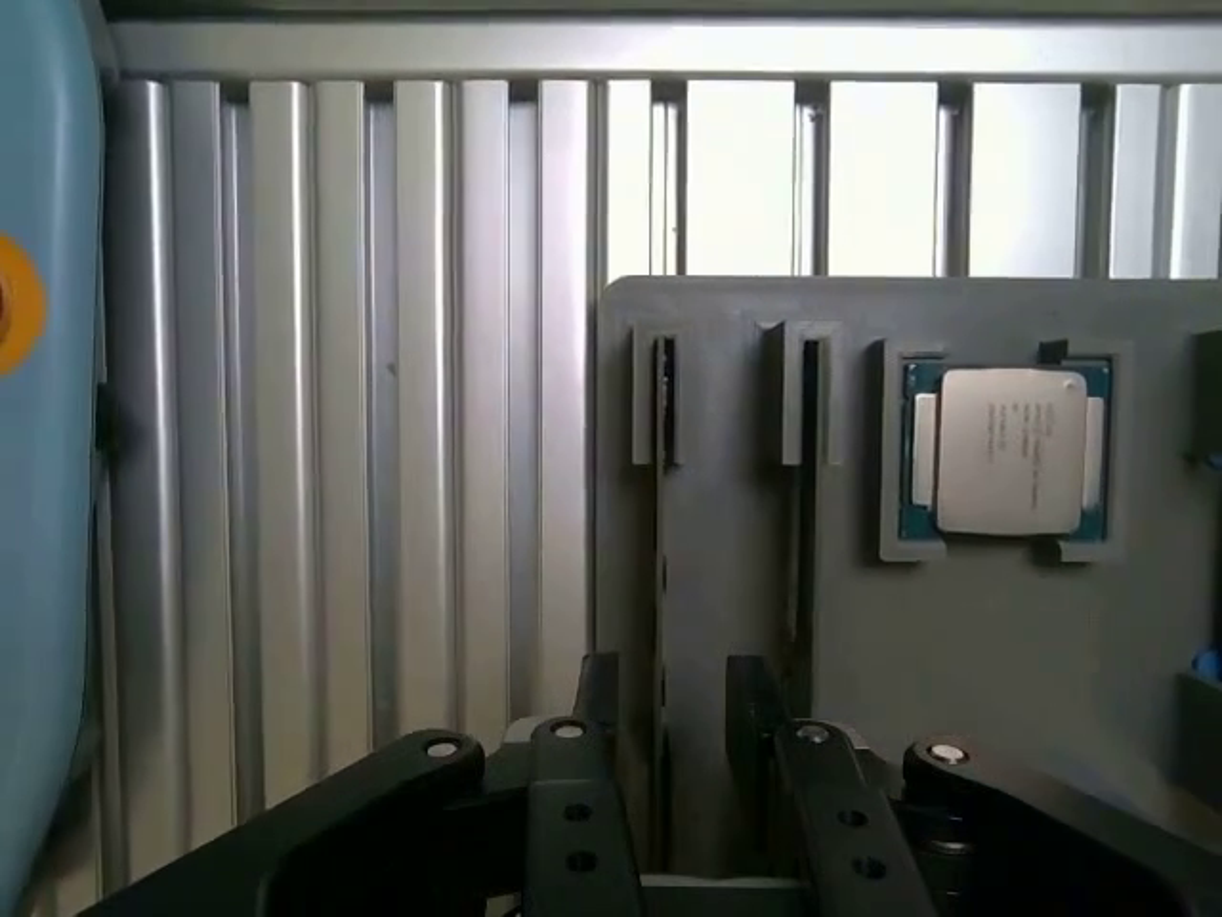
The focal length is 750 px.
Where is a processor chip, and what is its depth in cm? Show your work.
Location: (1012, 425)
Edges: (1011, 369), (1011, 533)
Size in the image = 533 - 369 = 164 px
True size ~ 4.2 cm
Distance from the camera = focal length * true size / size in the image = 750 * 4.2 / 164 = 19.2 cm
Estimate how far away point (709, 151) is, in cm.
20.7
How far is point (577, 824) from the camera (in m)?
0.083
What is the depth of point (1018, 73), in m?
0.206
